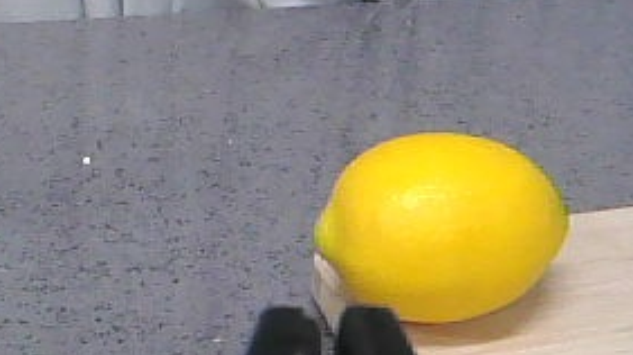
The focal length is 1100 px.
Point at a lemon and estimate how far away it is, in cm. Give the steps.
Location: (441, 228)
Edge pixels: (340, 176), (540, 276)
Size in pixels = sqrt((540 - 340)^2 + (276 - 176)^2) = 224 px
Real size ≈ 7.6 cm
Depth = focal length * real size / size in pixels = 1100 * 7.6 / 224 = 37.3 cm
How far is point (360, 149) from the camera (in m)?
0.560
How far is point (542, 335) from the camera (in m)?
0.385
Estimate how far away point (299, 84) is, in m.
0.634
